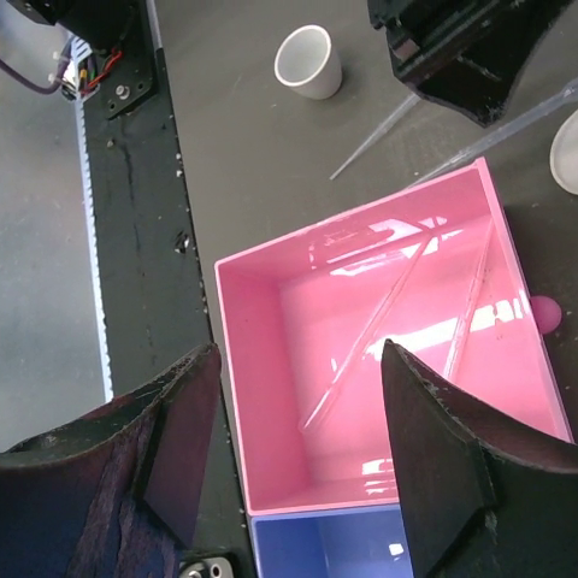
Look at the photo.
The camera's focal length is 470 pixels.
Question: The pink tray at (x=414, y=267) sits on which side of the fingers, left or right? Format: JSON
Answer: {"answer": "right"}

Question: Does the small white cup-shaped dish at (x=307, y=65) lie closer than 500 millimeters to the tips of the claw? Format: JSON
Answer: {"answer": true}

